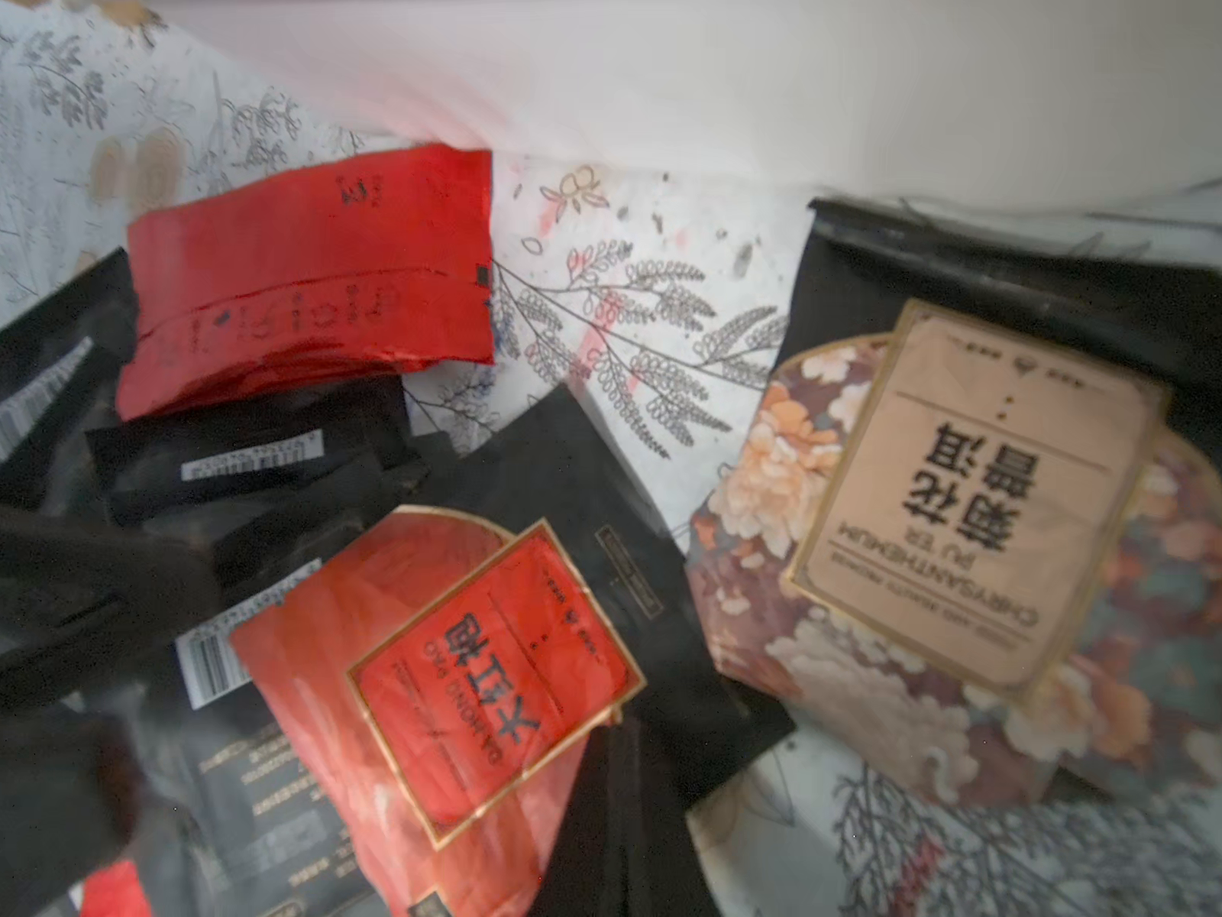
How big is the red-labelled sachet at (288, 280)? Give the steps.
Physical span ≈ 9.5 cm
Edges: (140, 304), (490, 248)
Apparent span = sqrt((490 - 140)^2 + (304 - 248)^2) = 354 px
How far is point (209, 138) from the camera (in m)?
0.185
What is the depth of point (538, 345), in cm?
12.2
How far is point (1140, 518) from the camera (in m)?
0.072
